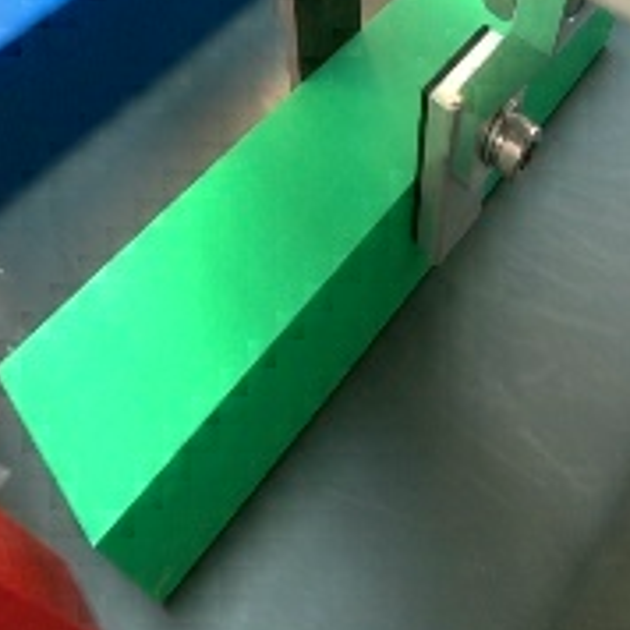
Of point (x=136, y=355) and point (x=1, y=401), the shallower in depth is point (x=136, y=355).
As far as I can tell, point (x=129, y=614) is 13.0 cm from the camera.
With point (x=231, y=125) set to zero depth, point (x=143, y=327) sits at -6.9 cm.
